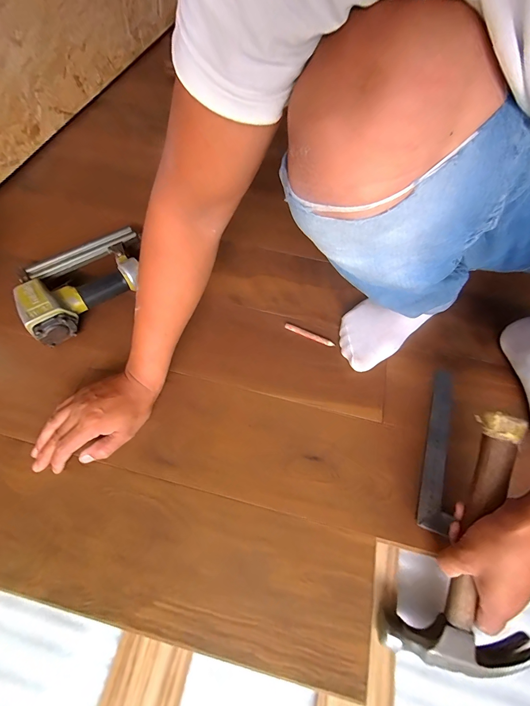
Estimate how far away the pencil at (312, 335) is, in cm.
54.3
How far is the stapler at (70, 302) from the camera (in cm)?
54.4
